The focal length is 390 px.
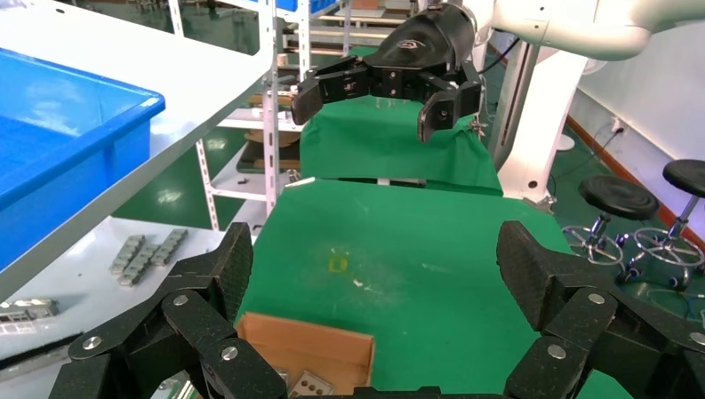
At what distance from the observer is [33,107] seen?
0.39m

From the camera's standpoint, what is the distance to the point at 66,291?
0.73 m

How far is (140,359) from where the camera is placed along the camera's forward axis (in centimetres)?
9.4

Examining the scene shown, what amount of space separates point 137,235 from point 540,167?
1834 millimetres

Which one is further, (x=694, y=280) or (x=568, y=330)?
(x=694, y=280)

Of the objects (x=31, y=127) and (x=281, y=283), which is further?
(x=281, y=283)

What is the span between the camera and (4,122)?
1.291ft

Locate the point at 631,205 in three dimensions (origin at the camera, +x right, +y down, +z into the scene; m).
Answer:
(1.328, 0.030, 1.845)

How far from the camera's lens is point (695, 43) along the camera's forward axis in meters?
2.63

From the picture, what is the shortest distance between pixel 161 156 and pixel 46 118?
12.5 centimetres

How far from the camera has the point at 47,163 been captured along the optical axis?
257mm

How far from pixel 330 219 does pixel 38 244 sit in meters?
0.57

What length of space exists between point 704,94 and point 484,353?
3.00 m

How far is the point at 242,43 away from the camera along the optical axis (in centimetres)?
443.2

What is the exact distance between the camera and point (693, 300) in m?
2.00

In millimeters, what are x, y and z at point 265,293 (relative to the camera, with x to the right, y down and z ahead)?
(-141, 152, 619)

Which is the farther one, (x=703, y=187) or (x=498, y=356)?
(x=703, y=187)

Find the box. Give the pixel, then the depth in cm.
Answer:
(316,350), 50.7 cm
